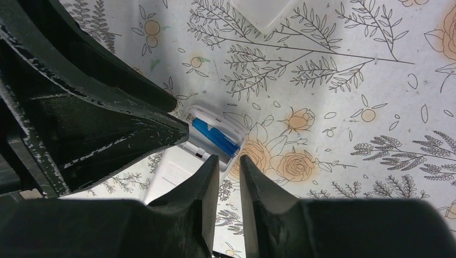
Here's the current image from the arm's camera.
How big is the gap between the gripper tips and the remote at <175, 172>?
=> That's about 0.065 metres.
